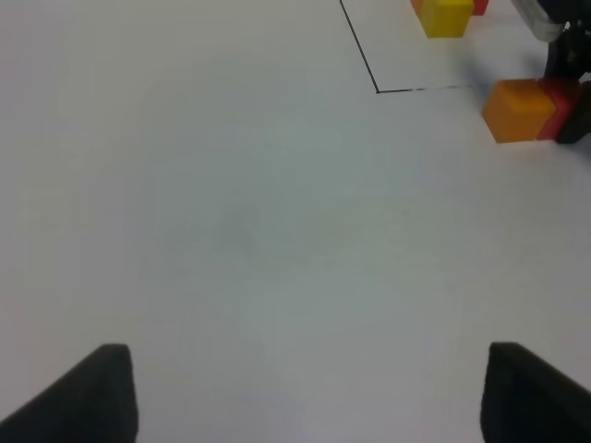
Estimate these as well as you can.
To get the yellow block at (444,17) out of the picture by the longest sideways route, do I slide it left or right? Answer in JSON. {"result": "left"}
A curtain is lowered over the photo from its top edge. Which of the yellow block at (444,17) or the orange block at (518,110) gets covered first? Answer in JSON. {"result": "the yellow block"}
In a 1x2 grid whose cells are indexed by increasing x, which cell contains the yellow block at (444,17), column 0 or column 1? Answer in JSON. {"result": "column 1"}
In standard image coordinates, is the x value of the orange block at (518,110) greater than half the image width? Answer in JSON. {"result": "yes"}
